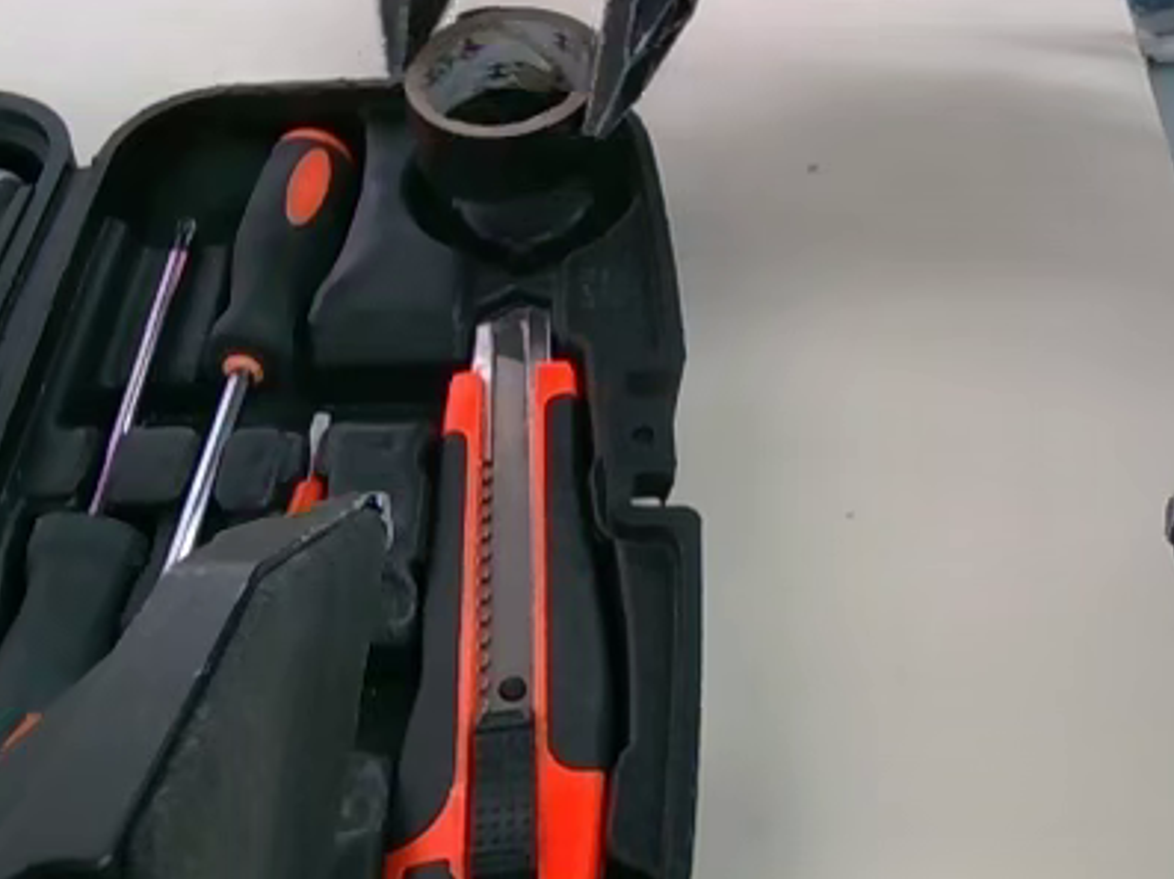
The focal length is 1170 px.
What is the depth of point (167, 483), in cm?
23.4
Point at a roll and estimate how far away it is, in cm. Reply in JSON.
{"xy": [507, 84], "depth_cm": 29.0}
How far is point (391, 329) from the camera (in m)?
0.26
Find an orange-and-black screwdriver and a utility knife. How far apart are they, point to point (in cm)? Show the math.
Orange-and-black screwdriver: pixel (267, 306), depth ≈ 26.2 cm
Utility knife: pixel (507, 631), depth ≈ 22.0 cm
Gap in the image plane ≈ 9.1 cm
Depth gap = 26.2 - 22.0 = 4.2 cm
Distance = sqrt(gap in the image plane^2 + depth gap^2) = sqrt(9.1^2 + 4.2^2) = 10.0 cm
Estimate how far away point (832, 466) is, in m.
0.27
